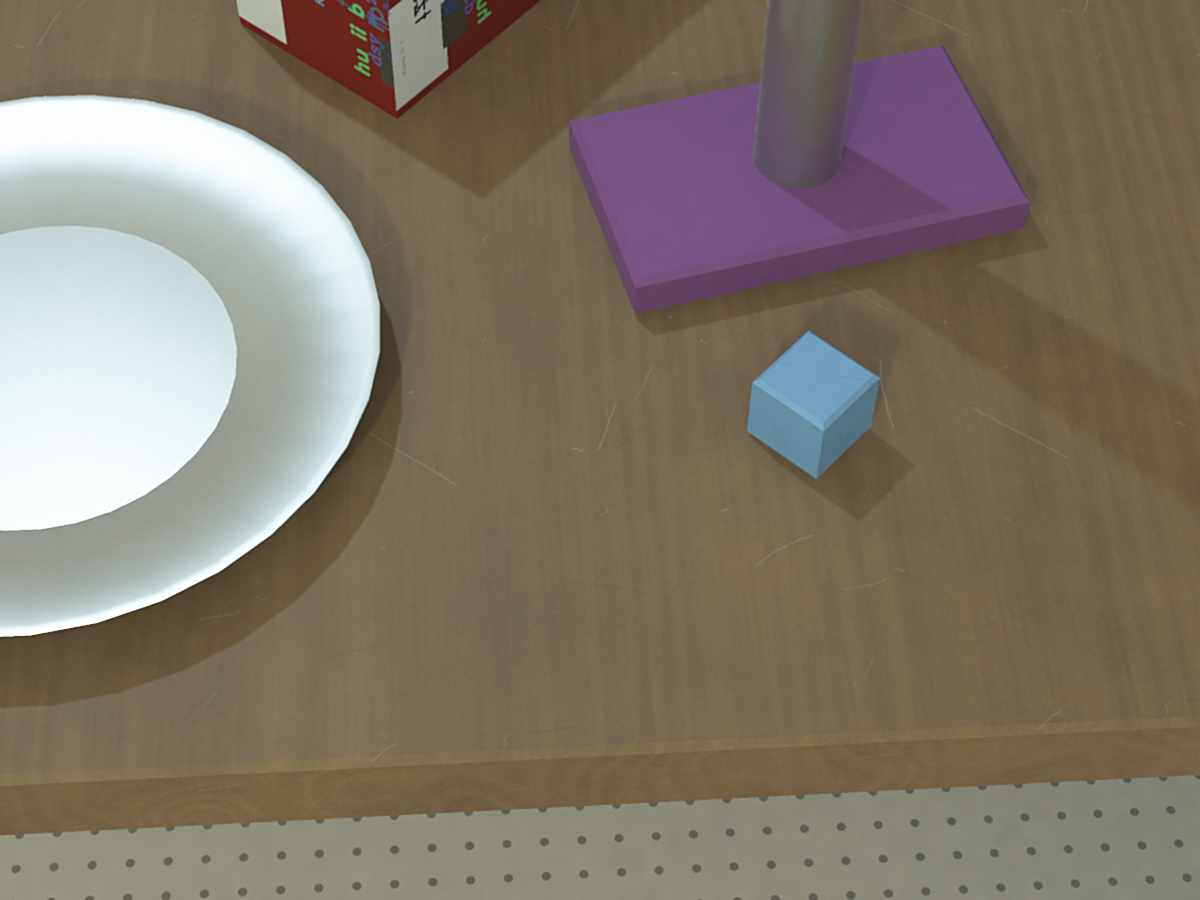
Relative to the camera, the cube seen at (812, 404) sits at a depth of 57.7 cm.
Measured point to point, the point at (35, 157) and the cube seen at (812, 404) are 24.2 cm apart.
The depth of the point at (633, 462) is 59.5 cm.
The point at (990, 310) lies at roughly 62.9 cm from the camera.
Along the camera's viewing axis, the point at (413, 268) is 63.6 cm out.
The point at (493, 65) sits 68.6 cm from the camera.
